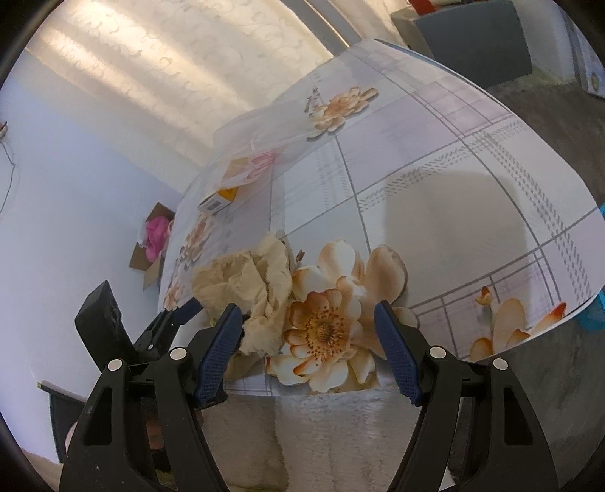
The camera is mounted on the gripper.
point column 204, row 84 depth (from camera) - 84 cm
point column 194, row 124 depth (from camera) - 102 cm
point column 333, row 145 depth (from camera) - 24 cm
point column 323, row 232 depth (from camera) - 19 cm
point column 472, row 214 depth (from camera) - 12 cm
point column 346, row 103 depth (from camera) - 26 cm
